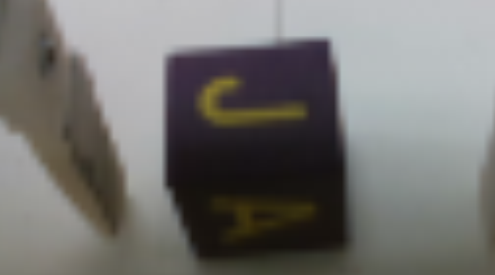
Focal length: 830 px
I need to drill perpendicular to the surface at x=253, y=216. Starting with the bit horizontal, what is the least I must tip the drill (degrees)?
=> 1°.
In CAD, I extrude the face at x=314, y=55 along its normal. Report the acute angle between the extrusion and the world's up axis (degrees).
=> 4°.
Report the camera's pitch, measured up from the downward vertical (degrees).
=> 37°.
